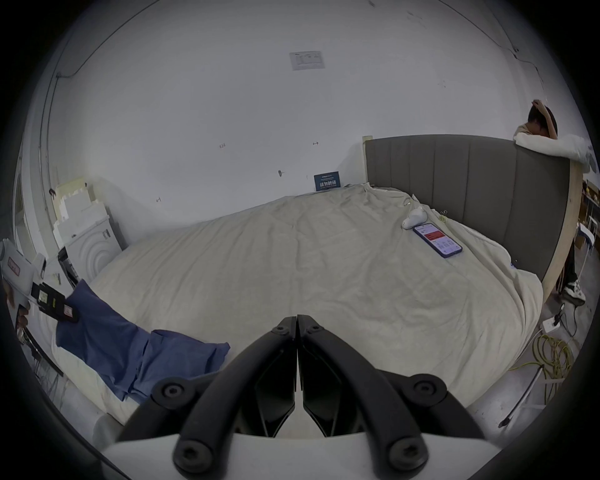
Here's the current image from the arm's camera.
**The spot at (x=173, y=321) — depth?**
I'd say 336 mm.

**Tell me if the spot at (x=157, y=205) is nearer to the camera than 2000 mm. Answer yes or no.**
yes

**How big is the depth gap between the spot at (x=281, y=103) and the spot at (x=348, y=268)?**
The spot at (x=281, y=103) is 510 mm farther back.

